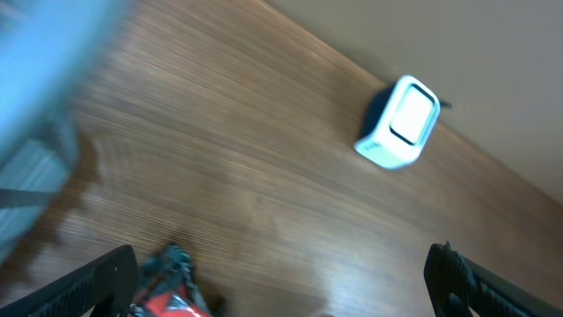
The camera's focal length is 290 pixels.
Estimate the camera's range to the point at (94, 169). Measure in millimetres. Use a full sentence.
Answer:
From the lens, the point at (94, 169) is about 300 millimetres away.
The point at (511, 256) is how far from the camera? Measure in millimetres. Use a full sentence.
Answer:
The distance from the camera to the point at (511, 256) is 631 millimetres.
depth from camera for the point at (127, 290)
Measure in millimetres. Use a full sentence.
Answer:
The point at (127, 290) sits 90 millimetres from the camera.
At what distance from the camera does the point at (219, 260) appear? Measure in millimetres. Use a full sentence.
Answer:
The distance from the camera to the point at (219, 260) comes out to 342 millimetres.
Check: the point at (138, 64) nearer than 600 millimetres to camera? (yes/no)
Answer:
Yes
Estimate the real-world distance between the point at (188, 139) and the point at (511, 256). Measure in millimetres. Use a full sentence.
Answer:
As the crow flies, the point at (188, 139) to the point at (511, 256) is 728 millimetres.
